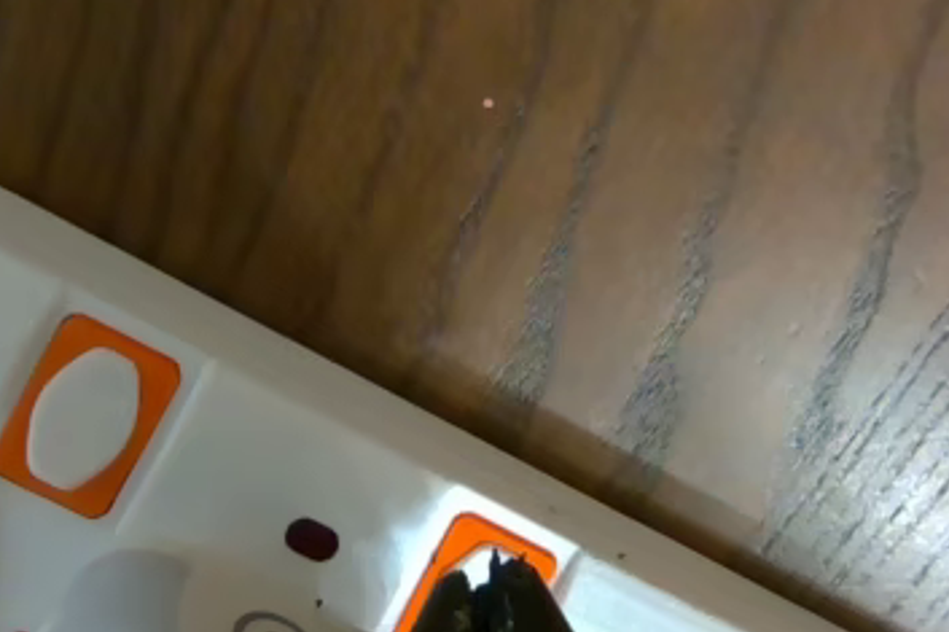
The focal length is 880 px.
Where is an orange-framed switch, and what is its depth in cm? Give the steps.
Location: (87, 334)
Edges: (46, 497), (125, 338)
Span in pixels = sqrt((125 - 46)**2 + (497 - 338)**2) = 178 px
True span ~ 2.2 cm
Distance from the camera = focal length * true span / span in pixels = 880 * 2.2 / 178 = 10.9 cm
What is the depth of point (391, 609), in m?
0.115
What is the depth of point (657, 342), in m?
0.129
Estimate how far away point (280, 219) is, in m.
0.122
